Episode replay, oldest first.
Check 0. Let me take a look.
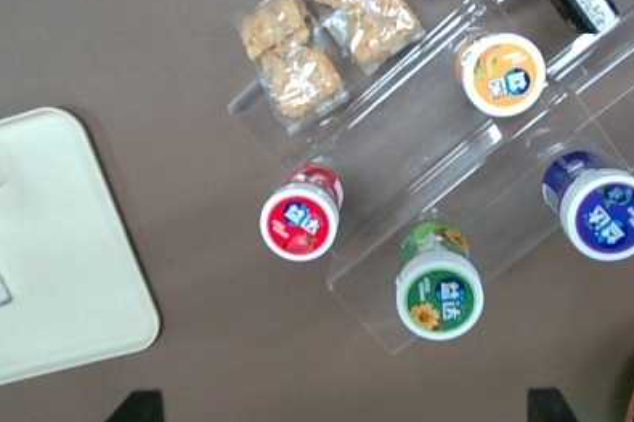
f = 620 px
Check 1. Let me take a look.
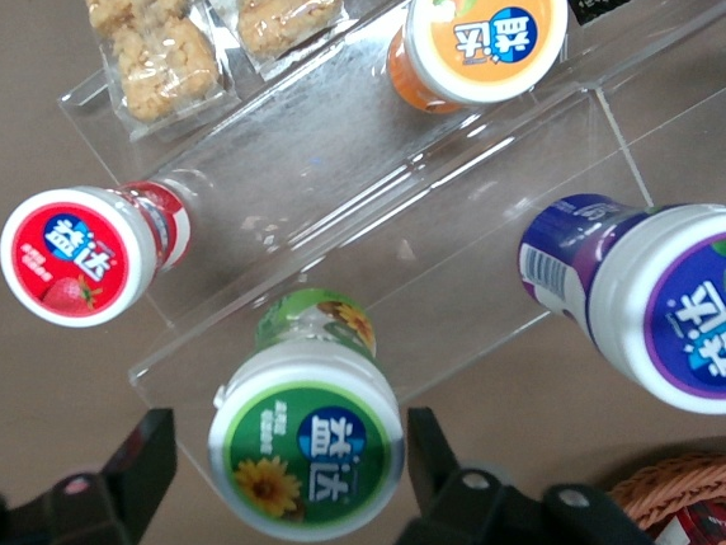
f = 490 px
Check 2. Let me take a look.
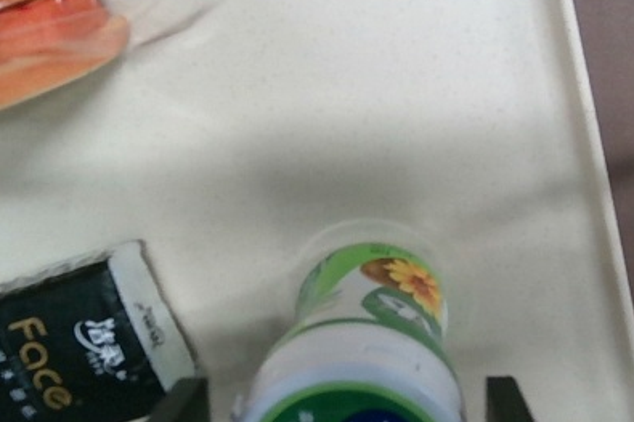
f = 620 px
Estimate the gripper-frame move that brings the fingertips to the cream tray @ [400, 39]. Right by 1.2 centimetres / up by 9.2 centimetres / forward by 5.1 centimetres.
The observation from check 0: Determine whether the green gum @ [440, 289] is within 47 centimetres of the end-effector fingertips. Yes.
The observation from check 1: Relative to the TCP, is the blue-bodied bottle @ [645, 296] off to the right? Yes.
